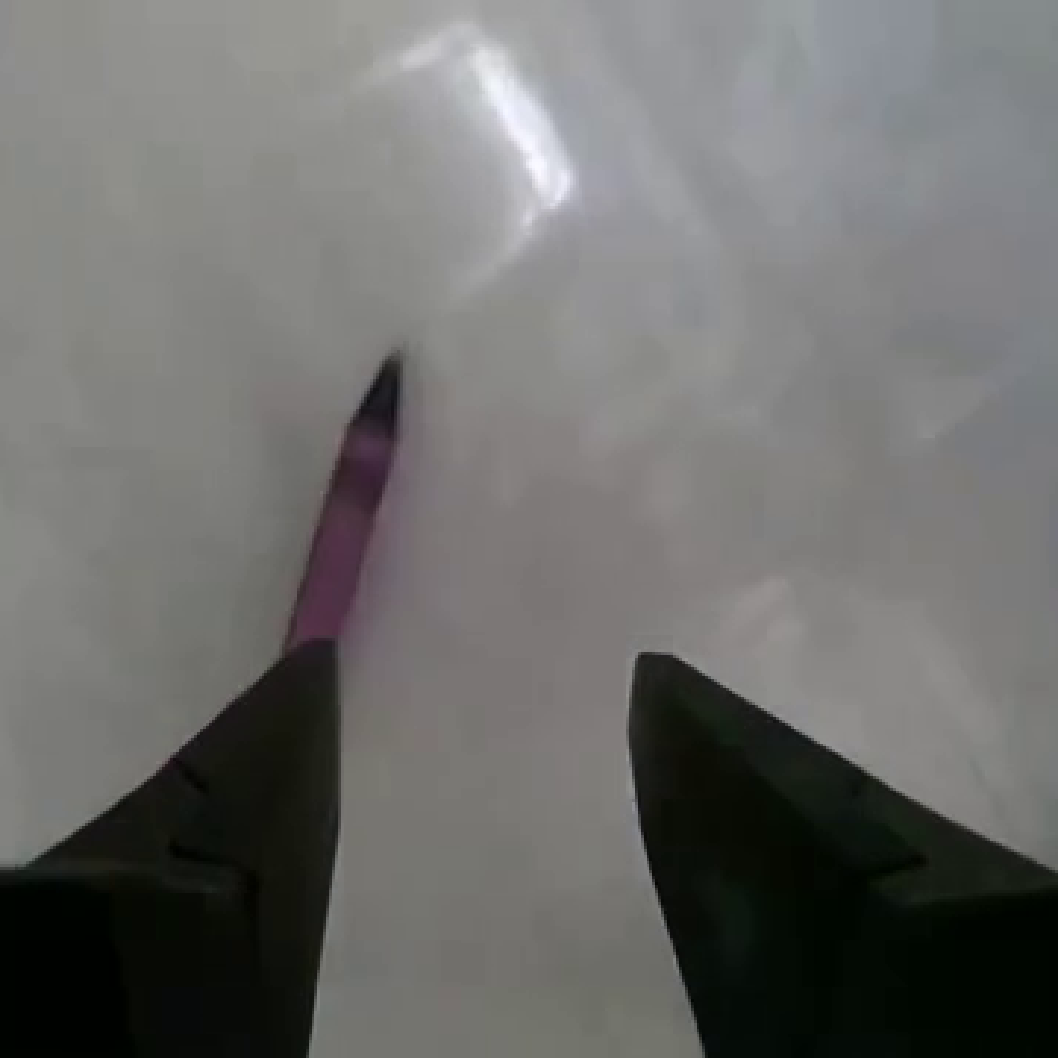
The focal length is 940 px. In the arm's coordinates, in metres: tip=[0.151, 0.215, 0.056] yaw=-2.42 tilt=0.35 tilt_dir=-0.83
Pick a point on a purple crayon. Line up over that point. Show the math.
Purple crayon: at (342, 539)
Spot straight below the gripper: (471, 652)
Error right in the picture ≈ -0.020 m
Error up in the picture ≈ 0.018 m
Picture right, in the arm's axes = (cos(yaw), sin(yaw)) = (cos(-2.42), sin(-2.42)) = (-0.751, -0.661)
Picture up, in the arm's axes = (-sin(yaw), cos(yaw)) = (0.661, -0.751)
Move = error right * picture right + error up * picture up = -0.020 * (-0.751, -0.661) + 0.018 * (0.661, -0.751) = (0.027, 0.000) m
New position = tip + move = (0.151, 0.215) + (0.027, 0.000) = (0.178, 0.215) m
Length of the move = sqrt(0.027^2 + 0.000^2) = 0.027 m
Lined up to begin with (within 0.02 m)? 0.027 >= 0.02, so no
